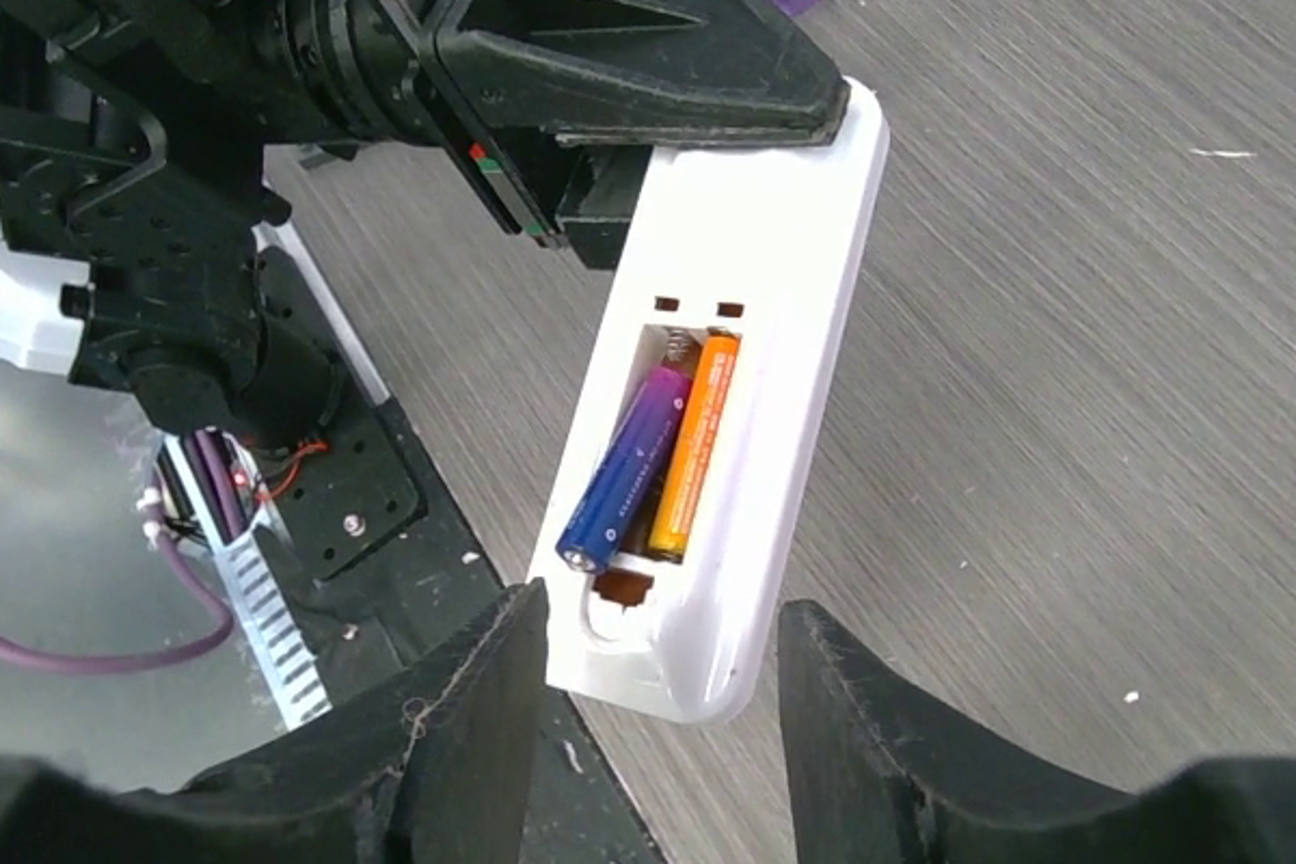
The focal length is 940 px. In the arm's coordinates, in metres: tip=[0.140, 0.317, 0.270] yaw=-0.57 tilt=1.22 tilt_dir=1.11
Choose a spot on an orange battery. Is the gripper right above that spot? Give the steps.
Orange battery: pixel (668, 541)
Where the gripper would land: (691, 634)
Offset right in the picture: about -0.004 m
Offset up in the picture: about 0.018 m
Picture right, in the arm's axes = (cos(yaw), sin(yaw)) = (cos(-0.57), sin(-0.57)) = (0.842, -0.540)
Picture up, in the arm's axes = (-sin(yaw), cos(yaw)) = (0.540, 0.842)
Move = offset right * picture right + offset up * picture up = -0.004 * (0.842, -0.540) + 0.018 * (0.540, 0.842) = (0.006, 0.017) m
New position = tip + move = (0.140, 0.317) + (0.006, 0.017) = (0.146, 0.334) m
Length of the move = sqrt(0.006^2 + 0.017^2) = 0.018 m
Lined up (within 0.02 m)? 0.018 < 0.02, so yes
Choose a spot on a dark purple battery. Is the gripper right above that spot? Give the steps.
Dark purple battery: pixel (636, 459)
Where the gripper would land: (691, 634)
Offset right in the picture: about -0.010 m
Offset up in the picture: about 0.033 m
Picture right, in the arm's axes = (cos(yaw), sin(yaw)) = (cos(-0.57), sin(-0.57)) = (0.842, -0.540)
Picture up, in the arm's axes = (-sin(yaw), cos(yaw)) = (0.540, 0.842)
Move = offset right * picture right + offset up * picture up = -0.010 * (0.842, -0.540) + 0.033 * (0.540, 0.842) = (0.009, 0.033) m
New position = tip + move = (0.140, 0.317) + (0.009, 0.033) = (0.149, 0.350) m
Length of the move = sqrt(0.009^2 + 0.033^2) = 0.034 m
Lined up (within 0.02 m)? 0.034 >= 0.02, so no
